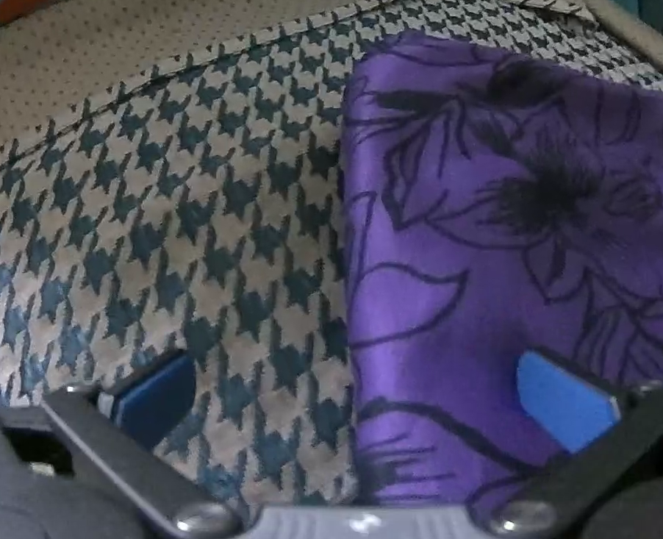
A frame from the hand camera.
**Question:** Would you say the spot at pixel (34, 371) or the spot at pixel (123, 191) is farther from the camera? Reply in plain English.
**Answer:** Looks like the spot at pixel (123, 191).

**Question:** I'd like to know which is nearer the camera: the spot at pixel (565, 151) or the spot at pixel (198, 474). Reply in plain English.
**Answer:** The spot at pixel (198, 474), by the look of it.

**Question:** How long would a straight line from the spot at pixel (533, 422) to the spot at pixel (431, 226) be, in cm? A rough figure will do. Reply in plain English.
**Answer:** I'd say 7 cm.

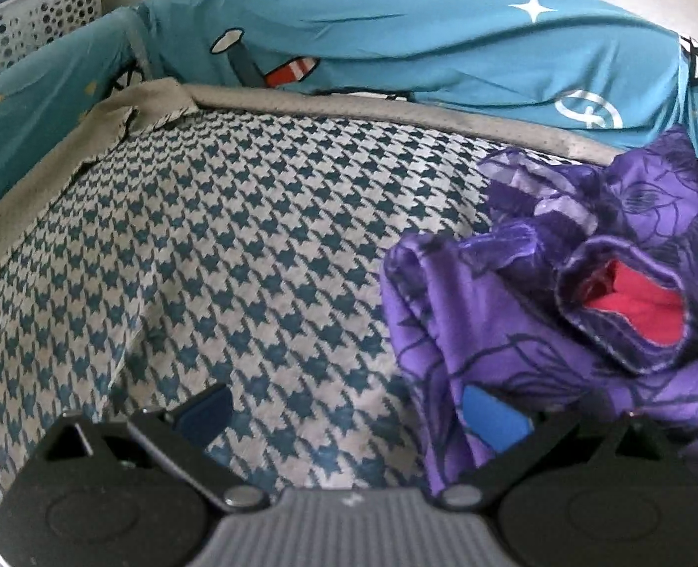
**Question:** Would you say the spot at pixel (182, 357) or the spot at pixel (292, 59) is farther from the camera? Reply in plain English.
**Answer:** Looks like the spot at pixel (292, 59).

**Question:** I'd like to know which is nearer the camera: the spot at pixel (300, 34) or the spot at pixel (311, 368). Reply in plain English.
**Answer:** The spot at pixel (311, 368), by the look of it.

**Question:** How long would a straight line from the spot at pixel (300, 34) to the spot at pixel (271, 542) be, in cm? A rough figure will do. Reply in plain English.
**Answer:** I'd say 44 cm.

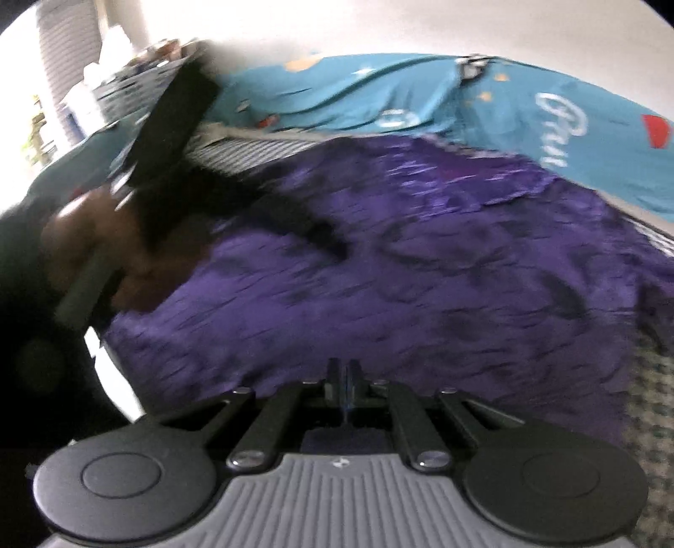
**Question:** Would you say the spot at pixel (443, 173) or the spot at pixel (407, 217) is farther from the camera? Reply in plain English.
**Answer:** Looks like the spot at pixel (443, 173).

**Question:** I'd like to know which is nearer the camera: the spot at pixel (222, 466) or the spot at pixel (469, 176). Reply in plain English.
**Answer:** The spot at pixel (222, 466), by the look of it.

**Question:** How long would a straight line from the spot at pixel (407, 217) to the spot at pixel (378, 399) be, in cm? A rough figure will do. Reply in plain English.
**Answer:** I'd say 27 cm.

